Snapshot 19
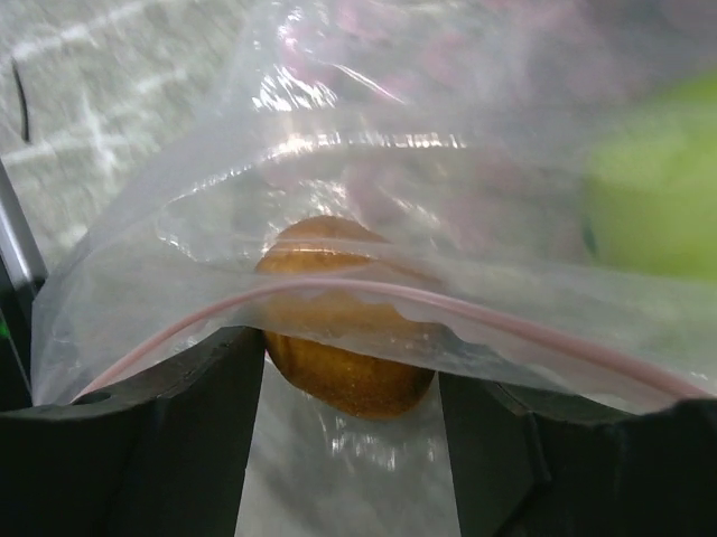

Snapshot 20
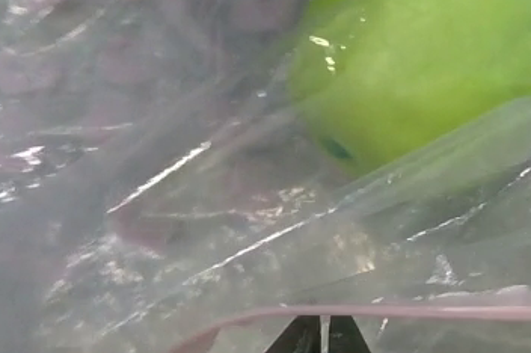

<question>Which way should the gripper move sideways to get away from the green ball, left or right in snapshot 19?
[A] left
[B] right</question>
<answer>[A] left</answer>
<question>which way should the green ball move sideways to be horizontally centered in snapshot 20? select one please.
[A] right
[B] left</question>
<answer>[B] left</answer>
